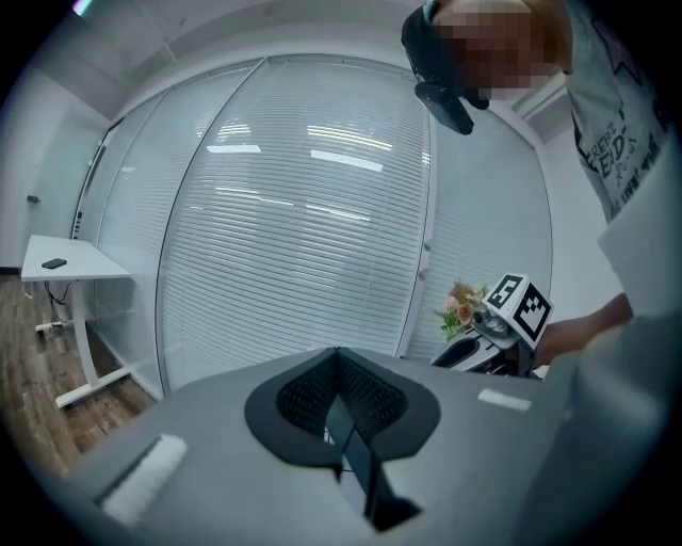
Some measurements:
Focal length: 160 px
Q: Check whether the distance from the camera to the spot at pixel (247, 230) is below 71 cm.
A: Yes
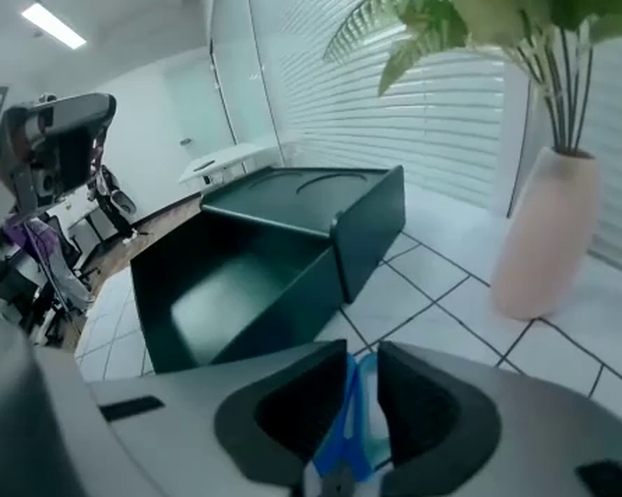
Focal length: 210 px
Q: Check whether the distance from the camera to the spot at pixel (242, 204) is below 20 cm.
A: No
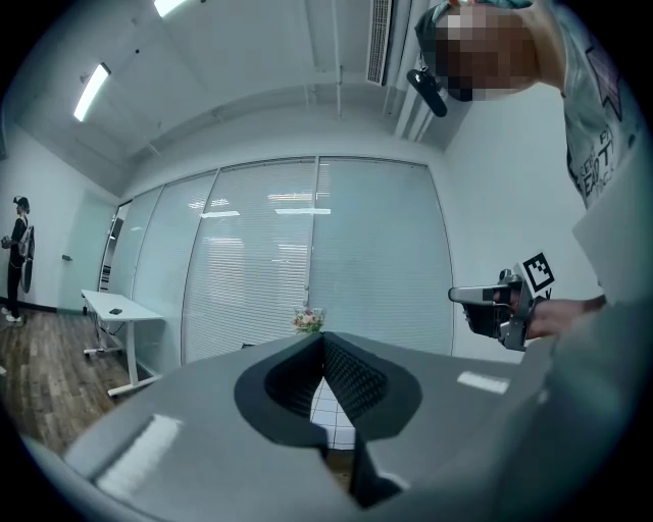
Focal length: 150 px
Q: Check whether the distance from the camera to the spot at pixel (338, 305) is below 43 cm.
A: No
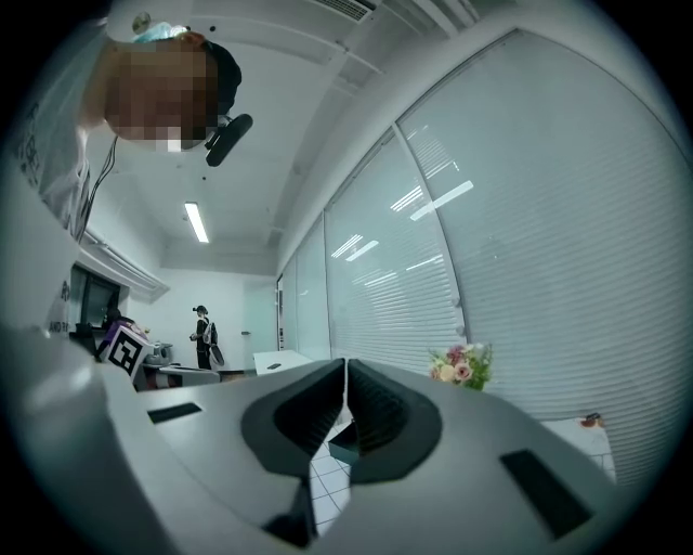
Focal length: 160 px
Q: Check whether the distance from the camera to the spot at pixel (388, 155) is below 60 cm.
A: No
